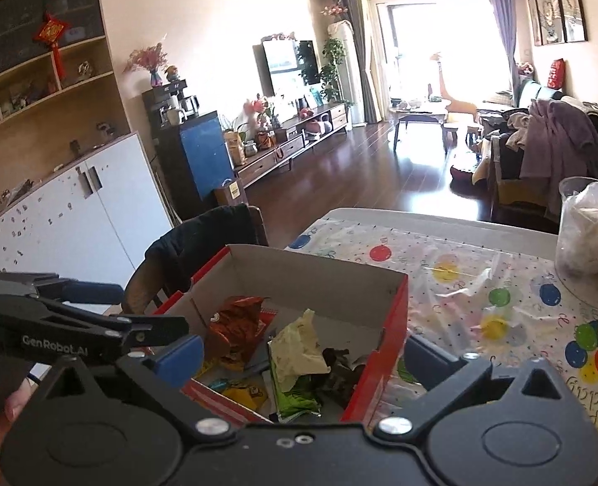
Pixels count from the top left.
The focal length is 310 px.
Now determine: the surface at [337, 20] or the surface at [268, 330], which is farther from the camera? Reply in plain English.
Between the surface at [337, 20] and the surface at [268, 330], the greater distance from the camera belongs to the surface at [337, 20].
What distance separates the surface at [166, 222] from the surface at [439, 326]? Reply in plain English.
In the real scene, the surface at [166, 222] and the surface at [439, 326] are separated by 2.01m, point to point.
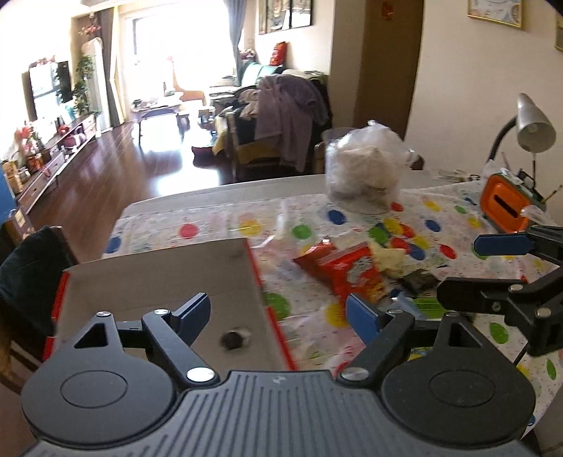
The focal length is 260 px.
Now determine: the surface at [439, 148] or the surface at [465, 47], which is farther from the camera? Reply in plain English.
Between the surface at [439, 148] and the surface at [465, 47], the greater distance from the camera belongs to the surface at [439, 148].
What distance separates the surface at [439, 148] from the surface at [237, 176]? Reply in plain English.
In the real scene, the surface at [439, 148] and the surface at [237, 176] are separated by 1.57m, point to point.
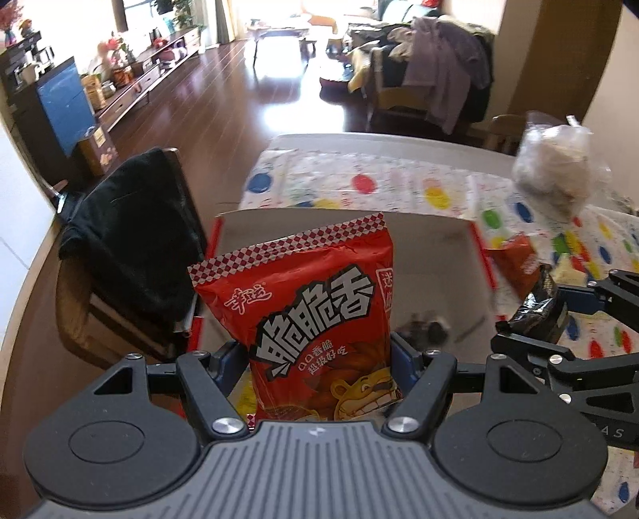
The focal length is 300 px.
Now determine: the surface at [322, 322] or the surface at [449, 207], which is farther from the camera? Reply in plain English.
Between the surface at [322, 322] and the surface at [449, 207], the greater distance from the camera belongs to the surface at [449, 207].
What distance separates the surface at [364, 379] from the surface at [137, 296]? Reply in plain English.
In the real scene, the surface at [364, 379] and the surface at [137, 296] are separated by 0.50m, point to point.
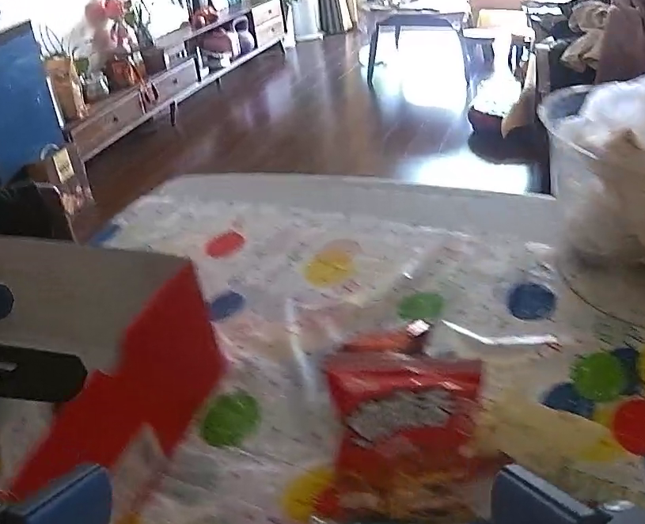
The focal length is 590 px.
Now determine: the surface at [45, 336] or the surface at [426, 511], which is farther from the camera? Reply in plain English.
Between the surface at [45, 336] and the surface at [426, 511], the greater distance from the camera belongs to the surface at [45, 336].
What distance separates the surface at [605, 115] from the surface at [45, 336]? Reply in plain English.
In the real scene, the surface at [605, 115] and the surface at [45, 336] are separated by 0.53m, point to point.
